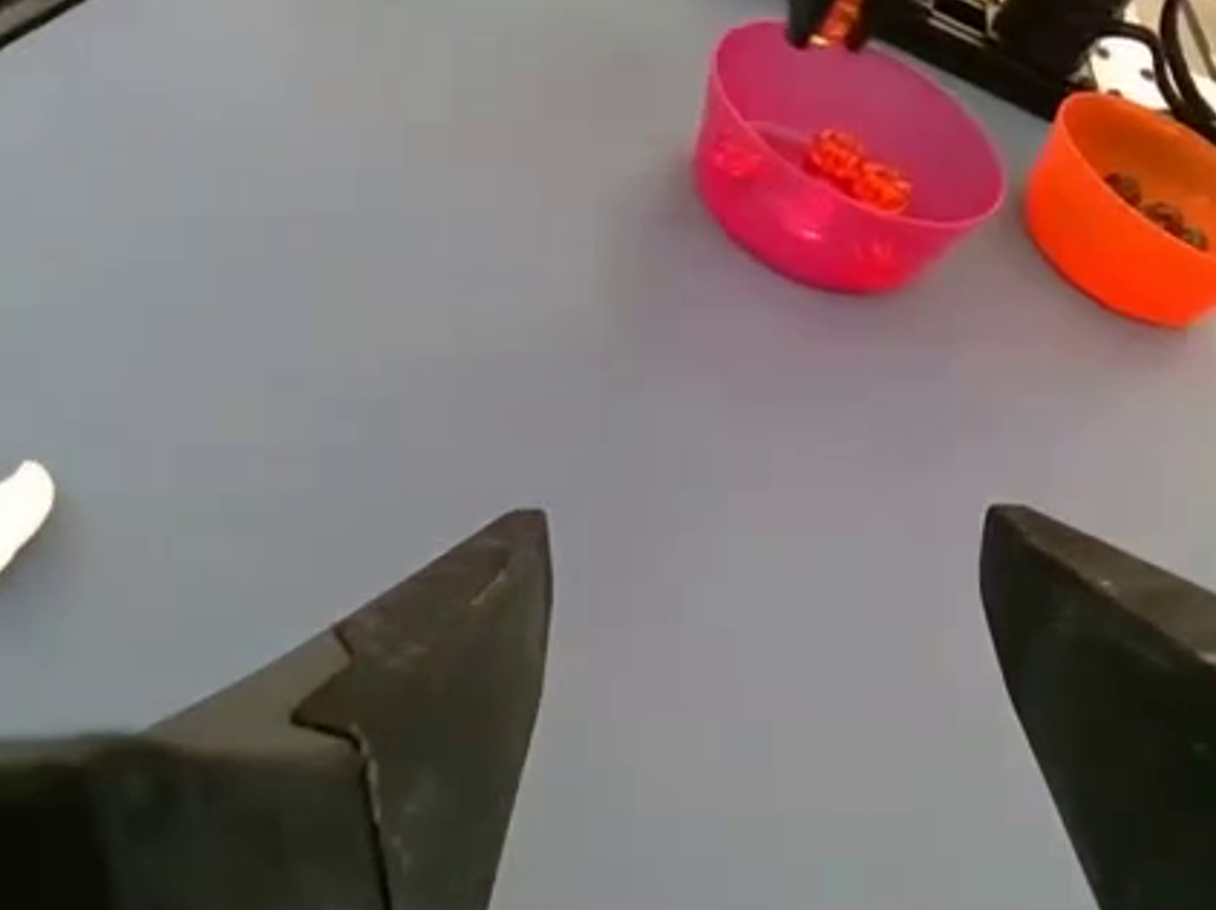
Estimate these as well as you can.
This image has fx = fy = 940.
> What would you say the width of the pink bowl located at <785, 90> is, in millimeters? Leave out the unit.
113
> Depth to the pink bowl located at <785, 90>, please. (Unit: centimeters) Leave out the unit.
38.3
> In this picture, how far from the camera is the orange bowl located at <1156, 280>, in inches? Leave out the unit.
15.1
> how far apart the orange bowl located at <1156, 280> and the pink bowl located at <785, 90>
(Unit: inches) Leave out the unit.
6.8
